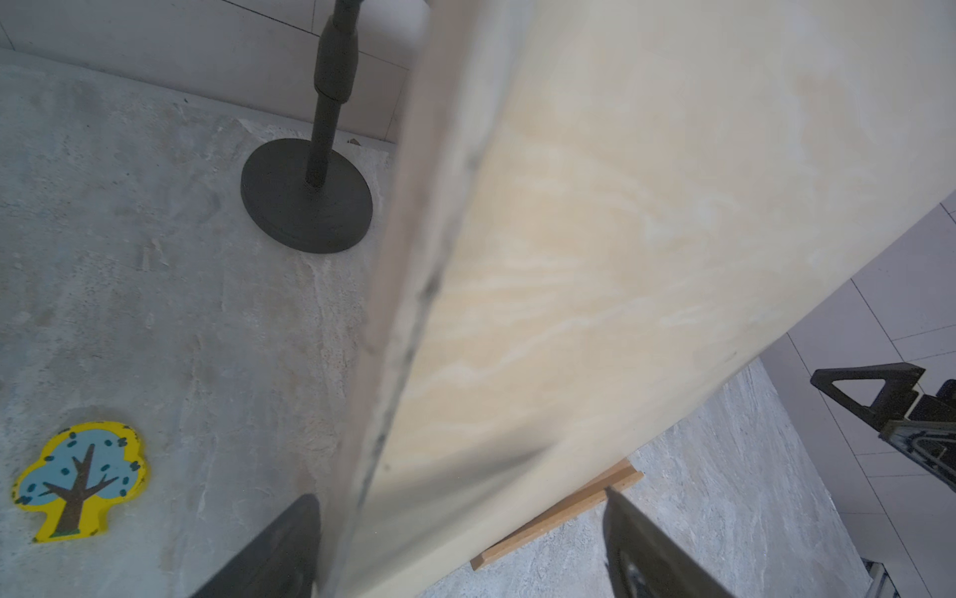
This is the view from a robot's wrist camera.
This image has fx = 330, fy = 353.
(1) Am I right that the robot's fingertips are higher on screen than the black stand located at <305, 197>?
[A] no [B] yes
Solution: [A]
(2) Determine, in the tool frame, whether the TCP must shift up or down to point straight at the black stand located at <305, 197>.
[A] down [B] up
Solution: [B]
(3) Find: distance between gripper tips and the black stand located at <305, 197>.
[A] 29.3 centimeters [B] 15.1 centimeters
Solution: [A]
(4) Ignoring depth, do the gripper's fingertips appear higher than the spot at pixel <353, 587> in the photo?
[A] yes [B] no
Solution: [A]
